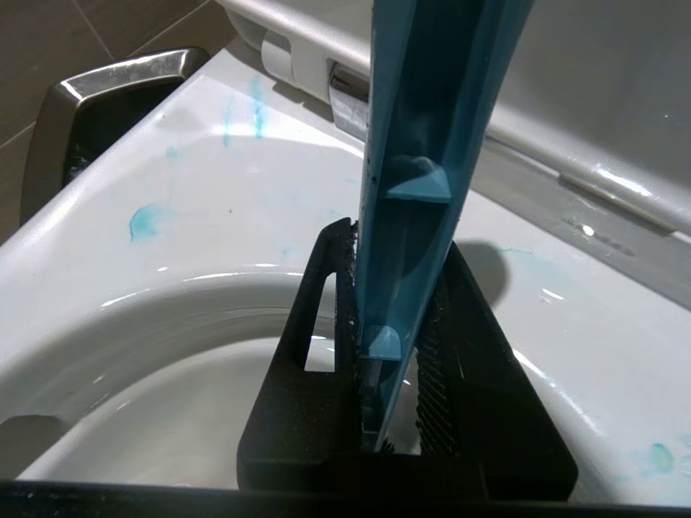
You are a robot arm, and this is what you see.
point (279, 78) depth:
21.9 cm.
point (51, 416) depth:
20.1 cm.
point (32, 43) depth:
42.2 cm.
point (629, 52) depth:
11.8 cm.
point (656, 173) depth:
13.3 cm.
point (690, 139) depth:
12.1 cm.
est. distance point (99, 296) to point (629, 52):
19.2 cm.
